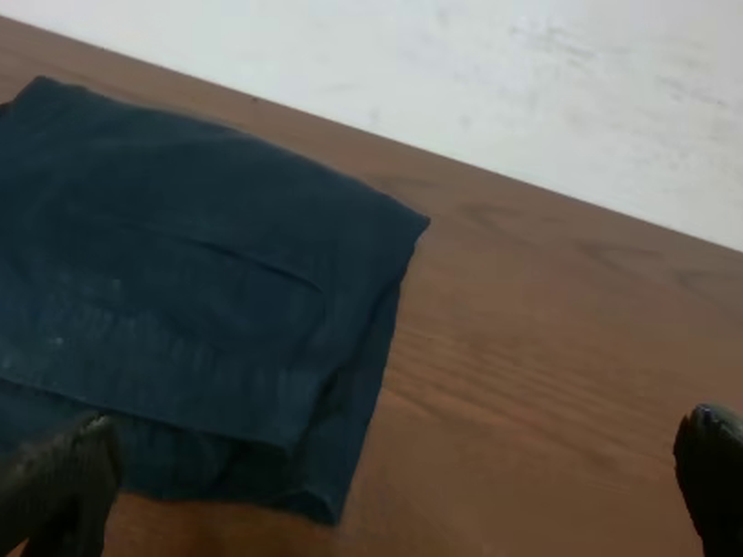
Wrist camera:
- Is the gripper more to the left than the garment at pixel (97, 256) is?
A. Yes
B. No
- B
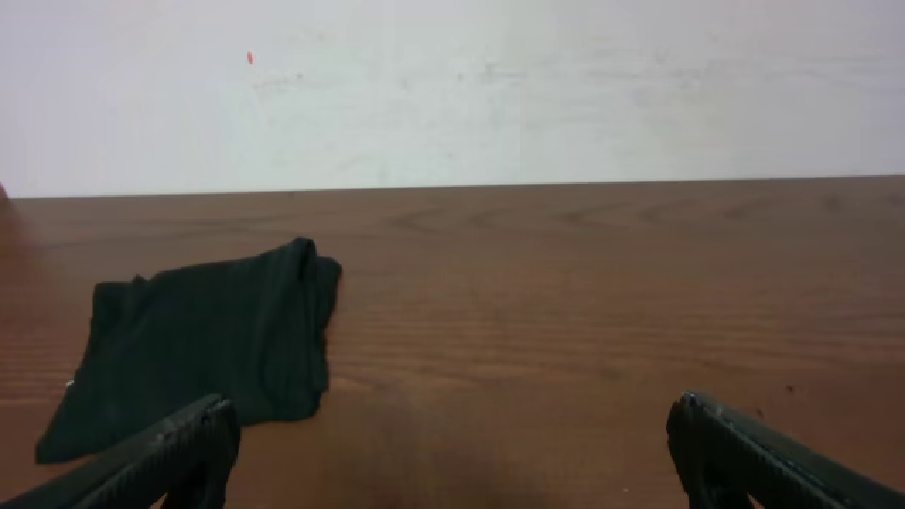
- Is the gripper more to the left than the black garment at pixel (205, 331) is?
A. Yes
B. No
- B
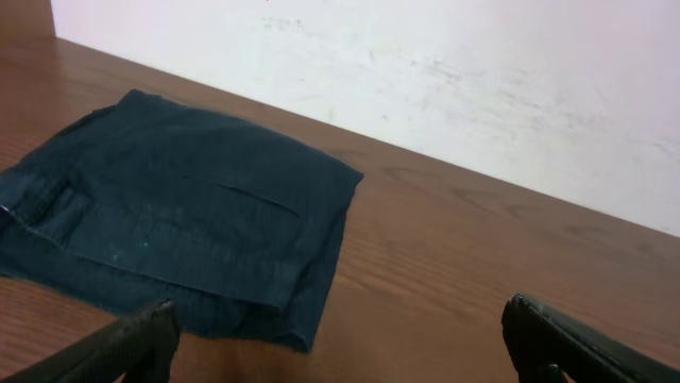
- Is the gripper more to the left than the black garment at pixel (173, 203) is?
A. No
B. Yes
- A
